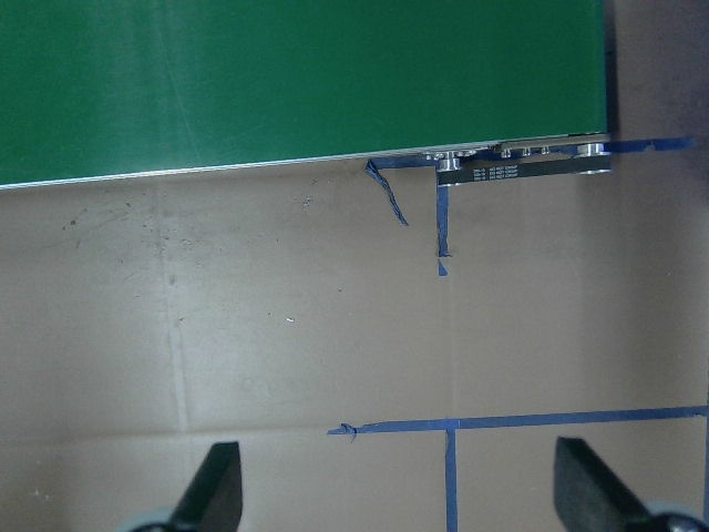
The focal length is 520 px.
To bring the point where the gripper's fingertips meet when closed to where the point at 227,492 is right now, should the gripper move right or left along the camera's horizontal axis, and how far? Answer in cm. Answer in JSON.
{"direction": "left", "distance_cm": 4.5}

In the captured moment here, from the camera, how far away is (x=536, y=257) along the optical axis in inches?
17.87

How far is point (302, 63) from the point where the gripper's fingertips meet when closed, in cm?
29.7

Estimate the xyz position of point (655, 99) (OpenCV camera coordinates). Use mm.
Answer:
(253, -141, 435)

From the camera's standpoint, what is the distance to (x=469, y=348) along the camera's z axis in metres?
0.465

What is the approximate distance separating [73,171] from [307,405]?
275mm

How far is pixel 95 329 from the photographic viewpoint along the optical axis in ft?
1.548

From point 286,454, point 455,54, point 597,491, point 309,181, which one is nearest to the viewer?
point 597,491

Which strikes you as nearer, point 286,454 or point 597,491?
point 597,491

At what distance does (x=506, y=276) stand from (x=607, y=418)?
0.162 metres

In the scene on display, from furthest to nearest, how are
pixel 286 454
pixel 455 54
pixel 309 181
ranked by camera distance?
pixel 286 454
pixel 309 181
pixel 455 54

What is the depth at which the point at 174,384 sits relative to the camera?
18.76 inches

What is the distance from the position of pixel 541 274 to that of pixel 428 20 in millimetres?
232

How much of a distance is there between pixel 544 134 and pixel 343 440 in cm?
31.5

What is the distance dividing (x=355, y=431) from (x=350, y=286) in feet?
0.447

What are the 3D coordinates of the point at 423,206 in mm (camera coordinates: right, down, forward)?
(59, -52, 451)

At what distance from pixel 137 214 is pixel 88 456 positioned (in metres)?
0.236

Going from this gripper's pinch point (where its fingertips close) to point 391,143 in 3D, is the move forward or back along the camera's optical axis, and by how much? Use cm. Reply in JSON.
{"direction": "forward", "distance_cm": 21.3}

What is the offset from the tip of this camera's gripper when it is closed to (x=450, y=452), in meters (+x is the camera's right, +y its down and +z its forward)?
(0.075, 0.115, 0.317)

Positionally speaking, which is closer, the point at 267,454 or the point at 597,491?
the point at 597,491

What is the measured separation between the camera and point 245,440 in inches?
18.95

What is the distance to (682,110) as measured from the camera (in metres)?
0.435

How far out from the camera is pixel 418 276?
0.459 metres

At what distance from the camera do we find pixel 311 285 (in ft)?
1.516

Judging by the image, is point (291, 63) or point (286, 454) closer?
point (291, 63)

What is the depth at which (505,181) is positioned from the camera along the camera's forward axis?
44.6 cm

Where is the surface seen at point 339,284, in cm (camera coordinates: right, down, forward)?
(-1.5, 1.6, 46.1)
